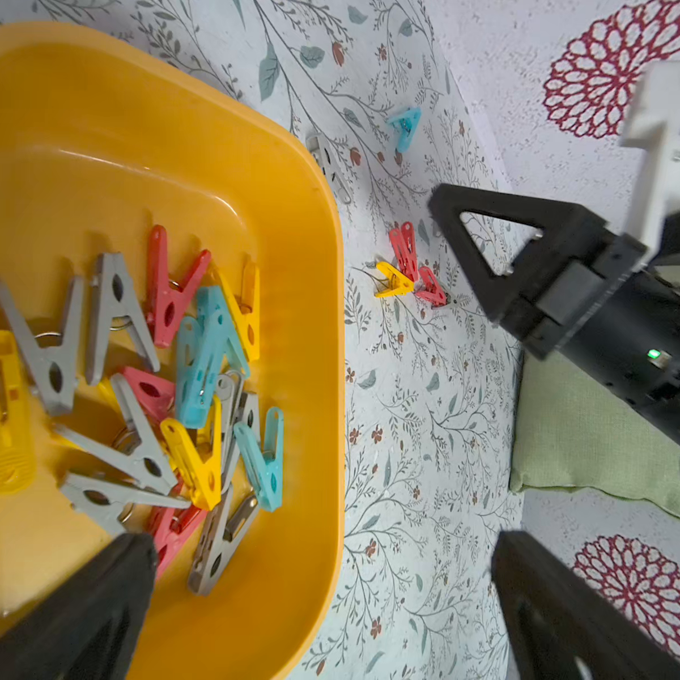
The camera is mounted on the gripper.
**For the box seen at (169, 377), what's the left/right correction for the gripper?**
8.5 centimeters left.

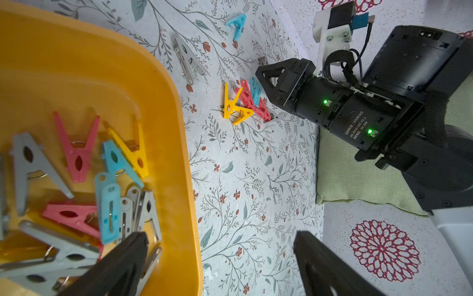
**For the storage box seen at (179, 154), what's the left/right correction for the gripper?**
4.1 centimeters left.

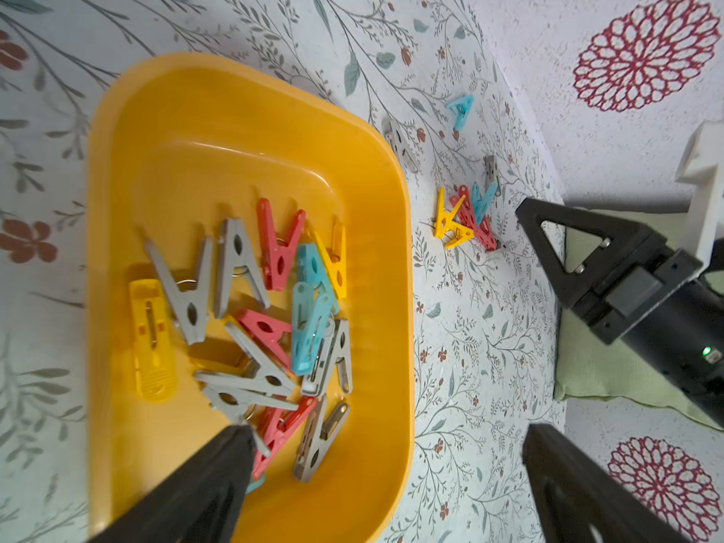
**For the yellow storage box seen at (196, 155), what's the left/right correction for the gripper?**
11.4 centimeters left.

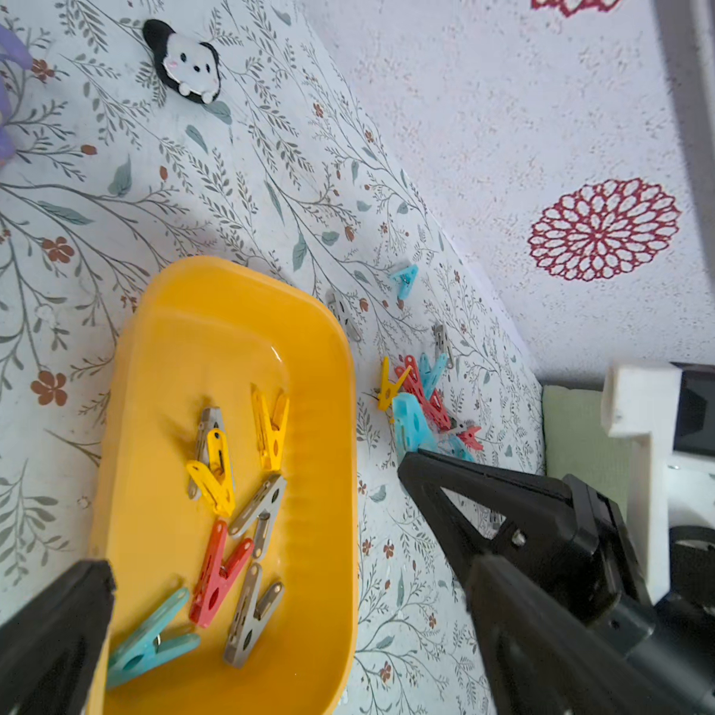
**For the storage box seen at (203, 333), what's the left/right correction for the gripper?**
6.6 centimeters left.

